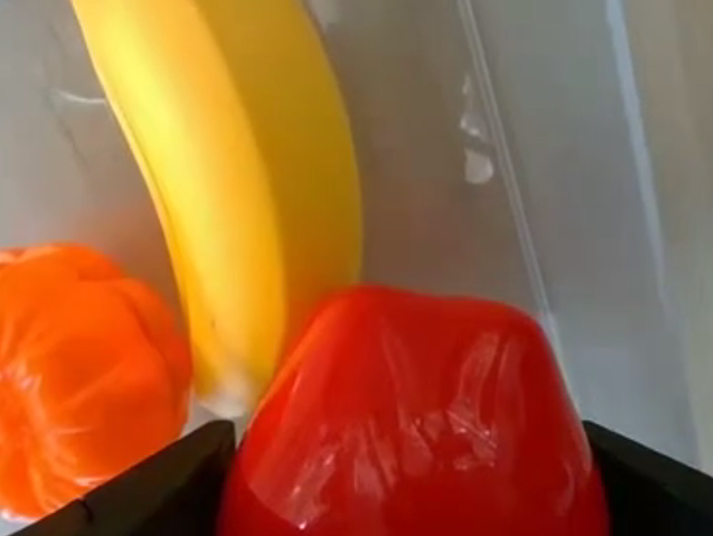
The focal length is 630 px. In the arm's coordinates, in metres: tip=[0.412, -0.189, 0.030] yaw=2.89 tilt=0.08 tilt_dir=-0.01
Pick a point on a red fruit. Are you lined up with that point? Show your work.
Red fruit: pixel (413, 533)
Going straight down, the gripper lands at: (413, 454)
Error right in the image ≈ 0.000 m
Error up in the image ≈ 0.011 m (as if seen from straight overhead; perspective puts the point's pixel below the landing spot)
Image right, in the arm's axes = (cos(yaw), sin(yaw)) = (cos(2.89), sin(2.89)) = (-0.969, 0.249)
Image up, in the arm's axes = (-sin(yaw), cos(yaw)) = (-0.249, -0.969)
Move = error right × image right + error up × image up = 0.000 × (-0.969, 0.249) + 0.011 × (-0.249, -0.969) = (-0.003, -0.011) m
Target = tip + move = (0.412, -0.189) + (-0.003, -0.011) = (0.409, -0.200) m
Length of the move = √((-0.003)² + (-0.011)²) = 0.011 m
Lined up (within 0.02 m)? 0.011 < 0.02, so yes
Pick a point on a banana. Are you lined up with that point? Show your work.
Banana: pixel (211, 62)
Going straight down, the gripper lands at: (413, 454)
Error right in the image ≈ -0.028 m
Error up in the image ≈ 0.063 m
Image right, in the arm's axes = (cos(yaw), sin(yaw)) = (cos(2.89), sin(2.89)) = (-0.969, 0.249)
Image up, in the arm's axes = (-sin(yaw), cos(yaw)) = (-0.249, -0.969)
Move = error right × image right + error up × image up = -0.028 × (-0.969, 0.249) + 0.063 × (-0.249, -0.969) = (0.011, -0.068) m
Target = tip + move = (0.412, -0.189) + (0.011, -0.068) = (0.423, -0.257) m
Length of the move = √(0.011² + (-0.068)²) = 0.069 m
Lined up (within 0.02 m)? 0.069 ≥ 0.02, so no
